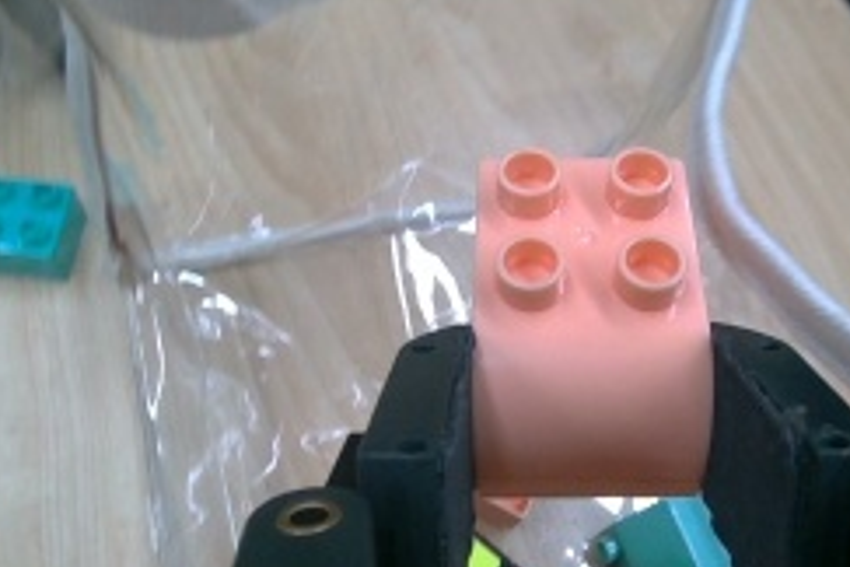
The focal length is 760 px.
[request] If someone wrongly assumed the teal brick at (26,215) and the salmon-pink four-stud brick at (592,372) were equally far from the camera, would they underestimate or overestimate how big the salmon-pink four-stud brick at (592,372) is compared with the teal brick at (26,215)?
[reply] Overestimate
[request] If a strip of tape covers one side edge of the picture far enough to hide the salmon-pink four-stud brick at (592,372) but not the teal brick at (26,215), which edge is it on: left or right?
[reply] Right
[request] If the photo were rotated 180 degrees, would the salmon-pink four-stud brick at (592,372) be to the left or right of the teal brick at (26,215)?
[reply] Left
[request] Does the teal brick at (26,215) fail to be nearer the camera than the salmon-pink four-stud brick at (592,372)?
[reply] Yes
